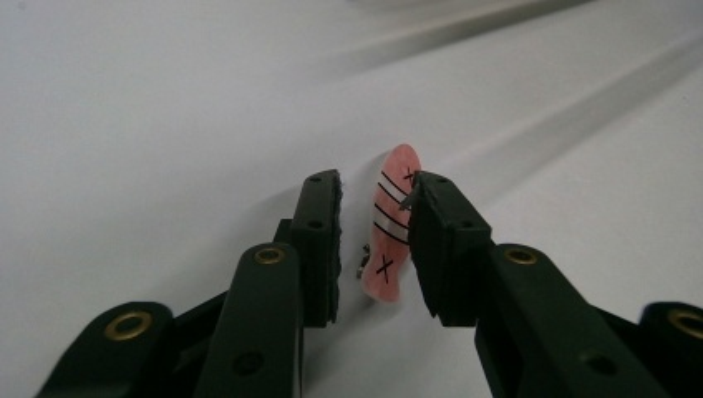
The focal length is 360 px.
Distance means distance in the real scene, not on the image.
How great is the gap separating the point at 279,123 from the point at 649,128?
0.620 ft

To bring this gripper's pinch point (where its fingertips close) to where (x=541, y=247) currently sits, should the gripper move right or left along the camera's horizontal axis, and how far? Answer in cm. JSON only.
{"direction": "right", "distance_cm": 6.0}

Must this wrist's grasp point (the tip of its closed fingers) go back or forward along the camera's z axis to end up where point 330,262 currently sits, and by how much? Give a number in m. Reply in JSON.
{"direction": "back", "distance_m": 0.034}

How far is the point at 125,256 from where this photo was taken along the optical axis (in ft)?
0.311

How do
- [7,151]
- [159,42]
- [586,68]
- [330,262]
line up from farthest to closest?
[586,68] → [159,42] → [7,151] → [330,262]

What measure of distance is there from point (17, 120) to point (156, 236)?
0.178ft

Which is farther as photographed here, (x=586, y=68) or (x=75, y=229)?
(x=586, y=68)

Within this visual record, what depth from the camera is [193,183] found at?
0.356ft

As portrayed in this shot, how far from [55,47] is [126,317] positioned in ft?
0.356

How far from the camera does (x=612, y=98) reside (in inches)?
7.40

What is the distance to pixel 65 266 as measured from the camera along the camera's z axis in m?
0.090

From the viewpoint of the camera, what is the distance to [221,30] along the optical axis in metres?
0.138

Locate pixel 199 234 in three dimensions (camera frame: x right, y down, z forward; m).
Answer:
(-0.043, 0.010, 0.102)

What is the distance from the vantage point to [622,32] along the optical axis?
0.733 feet

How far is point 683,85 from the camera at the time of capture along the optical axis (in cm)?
21.4

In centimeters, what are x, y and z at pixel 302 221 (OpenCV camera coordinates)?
(-1.1, 0.5, 7.7)

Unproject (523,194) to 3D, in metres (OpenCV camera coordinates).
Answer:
(0.068, -0.002, 0.141)

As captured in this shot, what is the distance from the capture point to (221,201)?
108mm

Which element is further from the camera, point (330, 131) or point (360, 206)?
point (330, 131)

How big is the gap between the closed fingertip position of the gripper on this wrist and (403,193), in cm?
0.8

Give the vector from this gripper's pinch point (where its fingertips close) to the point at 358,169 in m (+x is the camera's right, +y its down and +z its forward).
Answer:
(-0.007, -0.012, 0.014)

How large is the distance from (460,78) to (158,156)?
127 mm

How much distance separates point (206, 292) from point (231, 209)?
25 mm

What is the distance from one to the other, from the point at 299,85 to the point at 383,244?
7.2 centimetres

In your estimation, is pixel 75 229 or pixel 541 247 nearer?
pixel 75 229

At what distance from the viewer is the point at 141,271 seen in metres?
0.094

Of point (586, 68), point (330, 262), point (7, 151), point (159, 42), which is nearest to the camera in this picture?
point (330, 262)
